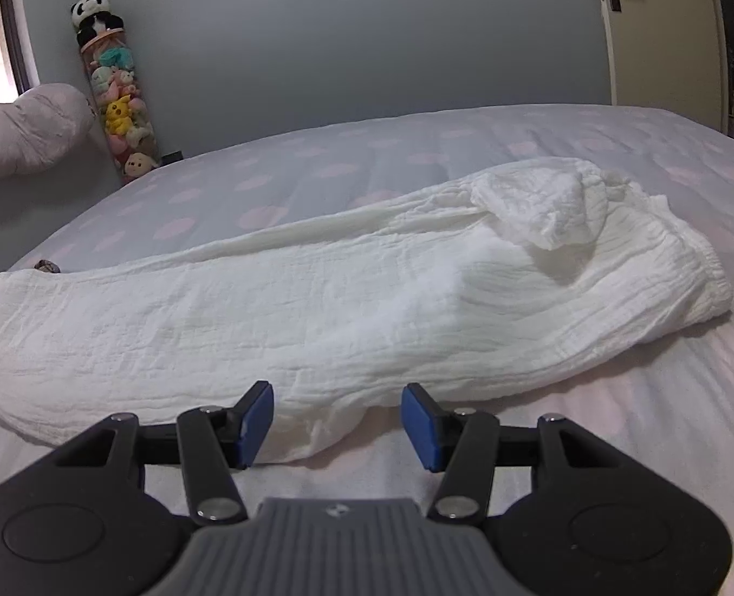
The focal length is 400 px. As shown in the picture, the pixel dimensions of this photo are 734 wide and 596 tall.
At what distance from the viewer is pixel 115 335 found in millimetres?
333

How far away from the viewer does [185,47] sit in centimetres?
167.0

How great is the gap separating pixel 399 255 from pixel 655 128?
776 mm

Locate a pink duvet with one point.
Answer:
(5, 136)

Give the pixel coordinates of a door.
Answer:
(655, 17)

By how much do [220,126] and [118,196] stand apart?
115.3 cm

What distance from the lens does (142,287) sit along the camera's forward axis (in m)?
0.406

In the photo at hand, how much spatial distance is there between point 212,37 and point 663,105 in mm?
2268

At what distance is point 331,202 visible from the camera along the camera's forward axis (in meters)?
0.512

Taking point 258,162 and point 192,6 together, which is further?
point 192,6

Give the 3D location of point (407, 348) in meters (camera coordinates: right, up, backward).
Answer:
(0.022, -0.027, -0.219)

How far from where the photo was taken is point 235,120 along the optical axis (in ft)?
6.225

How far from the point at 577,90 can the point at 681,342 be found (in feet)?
5.918

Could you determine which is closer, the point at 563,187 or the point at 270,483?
the point at 270,483

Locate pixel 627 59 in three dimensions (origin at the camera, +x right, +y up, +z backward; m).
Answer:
(1.211, 1.075, -1.329)

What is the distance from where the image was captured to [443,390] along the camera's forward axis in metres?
0.212

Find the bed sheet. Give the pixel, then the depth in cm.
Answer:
(346, 158), 70.1 cm

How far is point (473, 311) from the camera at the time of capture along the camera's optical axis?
0.821ft

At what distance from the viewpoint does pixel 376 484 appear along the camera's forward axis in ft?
0.597

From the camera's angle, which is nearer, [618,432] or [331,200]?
[618,432]
